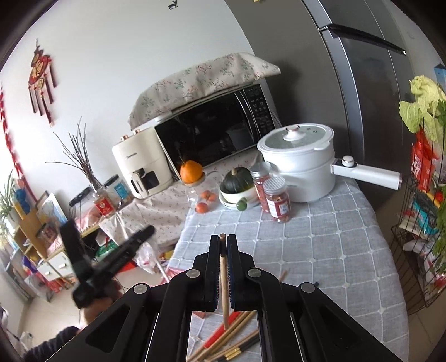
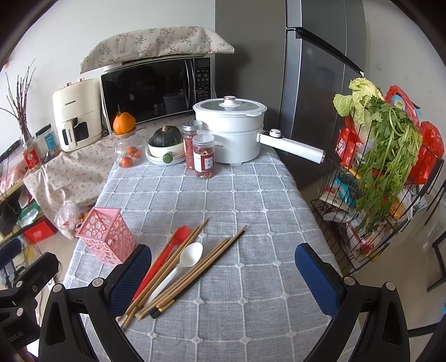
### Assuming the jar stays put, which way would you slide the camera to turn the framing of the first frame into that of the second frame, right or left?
right

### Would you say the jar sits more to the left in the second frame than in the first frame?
yes

